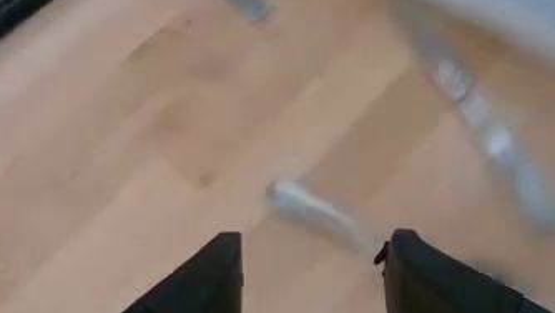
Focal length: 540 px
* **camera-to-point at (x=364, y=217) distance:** 36.4 centimetres
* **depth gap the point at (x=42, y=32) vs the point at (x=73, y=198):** 8.3 centimetres
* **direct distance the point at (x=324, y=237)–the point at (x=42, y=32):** 31.6 centimetres
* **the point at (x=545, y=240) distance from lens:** 34.3 centimetres
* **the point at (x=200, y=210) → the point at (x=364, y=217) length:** 11.4 centimetres
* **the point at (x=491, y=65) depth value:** 41.0 centimetres
